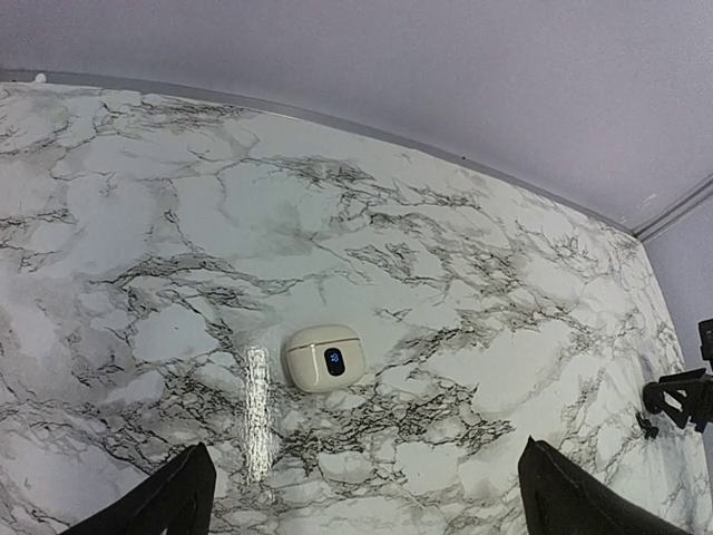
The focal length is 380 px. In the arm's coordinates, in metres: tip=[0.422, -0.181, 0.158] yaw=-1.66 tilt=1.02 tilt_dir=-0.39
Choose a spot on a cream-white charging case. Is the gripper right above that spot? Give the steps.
Cream-white charging case: pixel (323, 356)
Where the gripper would land: (266, 469)
Offset right in the image ≈ 0.030 m
Offset up in the image ≈ 0.074 m
Image right, in the arm's axes = (cos(yaw), sin(yaw)) = (cos(-1.66), sin(-1.66)) = (-0.089, -0.996)
Image up, in the arm's axes = (-sin(yaw), cos(yaw)) = (0.996, -0.089)
Move = offset right × image right + offset up × image up = 0.030 × (-0.089, -0.996) + 0.074 × (0.996, -0.089) = (0.071, -0.036) m
New position = tip + move = (0.422, -0.181) + (0.071, -0.036) = (0.493, -0.217) m
Distance to move = √(0.071² + (-0.036)²) = 0.080 m
Lined up (within 0.02 m)? 0.080 ≥ 0.02, so no
